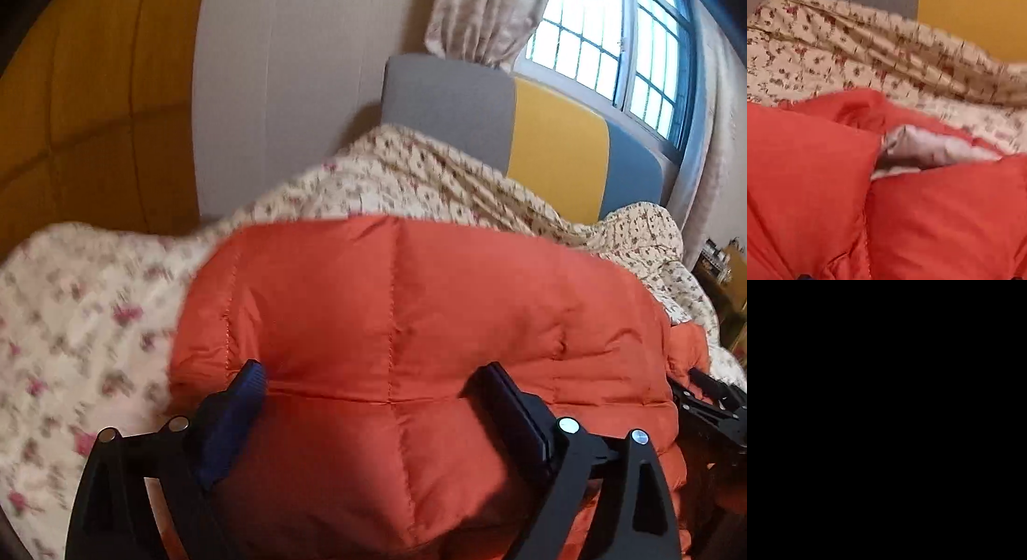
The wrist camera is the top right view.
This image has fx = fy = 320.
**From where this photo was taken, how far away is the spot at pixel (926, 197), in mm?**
115 mm

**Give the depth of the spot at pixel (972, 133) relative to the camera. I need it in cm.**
37.3 cm

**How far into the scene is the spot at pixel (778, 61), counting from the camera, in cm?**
65.7 cm

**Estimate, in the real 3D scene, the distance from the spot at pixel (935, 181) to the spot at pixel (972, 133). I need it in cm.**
26.8 cm

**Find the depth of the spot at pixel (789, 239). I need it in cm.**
11.3 cm

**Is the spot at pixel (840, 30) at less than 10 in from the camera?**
No

